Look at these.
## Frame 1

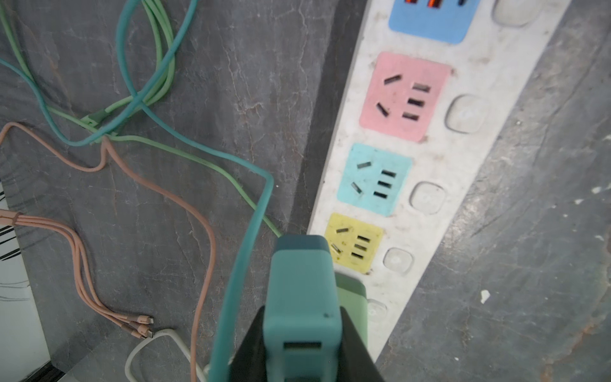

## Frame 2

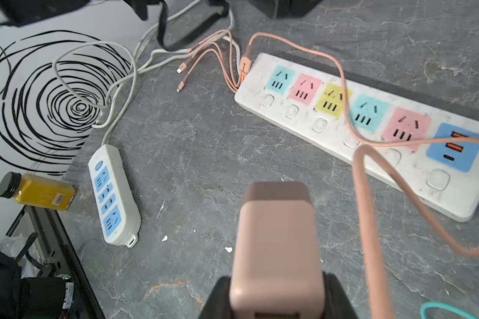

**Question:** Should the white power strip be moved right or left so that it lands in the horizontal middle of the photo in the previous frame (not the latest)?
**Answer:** left

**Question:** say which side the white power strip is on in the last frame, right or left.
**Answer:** left

